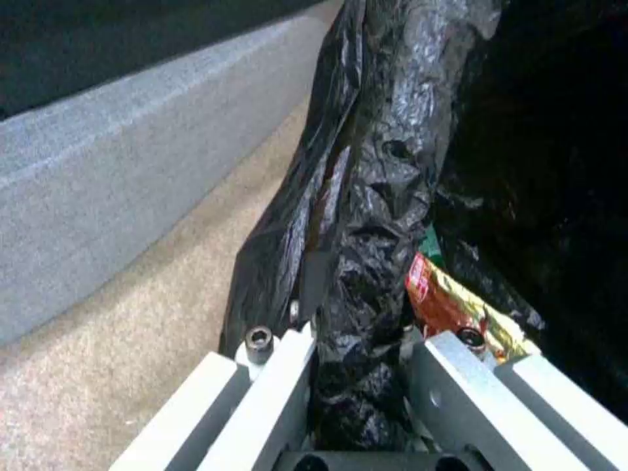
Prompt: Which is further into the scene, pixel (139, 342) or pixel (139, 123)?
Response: pixel (139, 342)

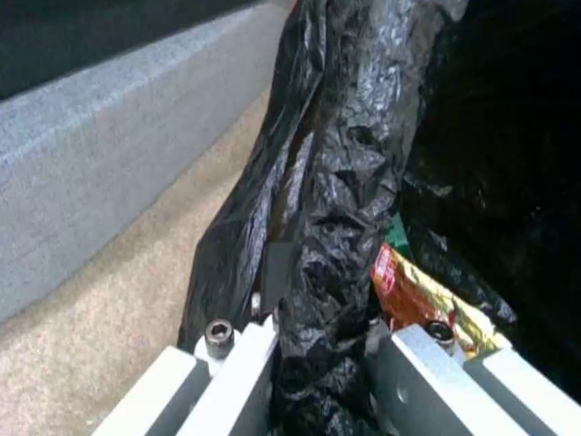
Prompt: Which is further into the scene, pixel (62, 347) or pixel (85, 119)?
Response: pixel (62, 347)

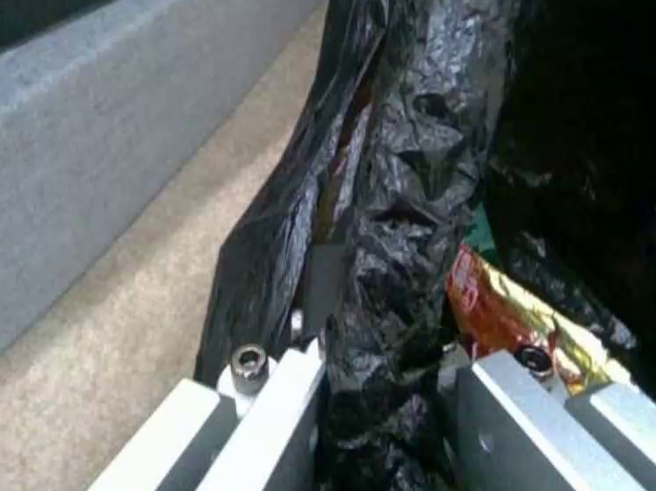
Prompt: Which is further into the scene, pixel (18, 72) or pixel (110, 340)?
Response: pixel (110, 340)

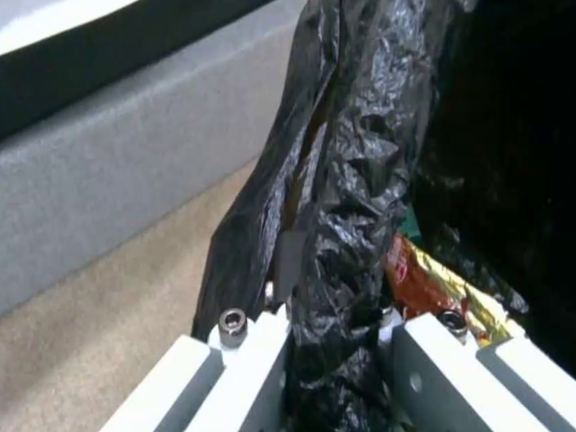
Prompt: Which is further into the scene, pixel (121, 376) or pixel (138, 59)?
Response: pixel (121, 376)

